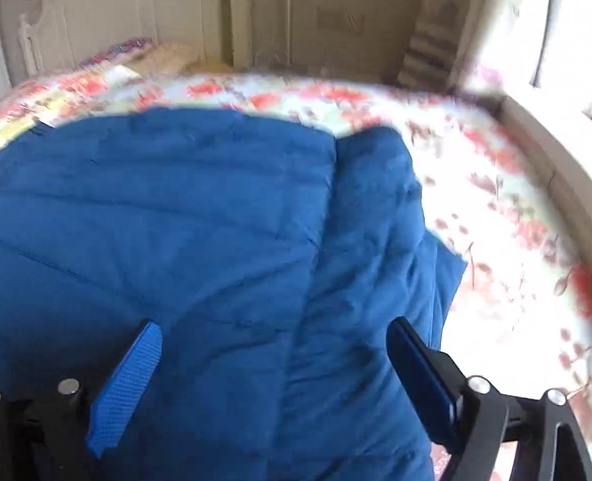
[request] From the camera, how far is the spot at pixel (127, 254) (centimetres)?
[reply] about 14.3cm
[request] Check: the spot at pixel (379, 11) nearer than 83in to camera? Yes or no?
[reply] yes
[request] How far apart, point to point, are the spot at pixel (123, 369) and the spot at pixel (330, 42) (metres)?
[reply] about 1.258m
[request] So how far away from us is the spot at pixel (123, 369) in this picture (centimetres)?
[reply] about 7.7cm
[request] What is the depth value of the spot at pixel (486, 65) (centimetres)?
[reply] about 40.2cm
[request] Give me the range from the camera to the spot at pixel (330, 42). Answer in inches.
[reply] about 40.2in
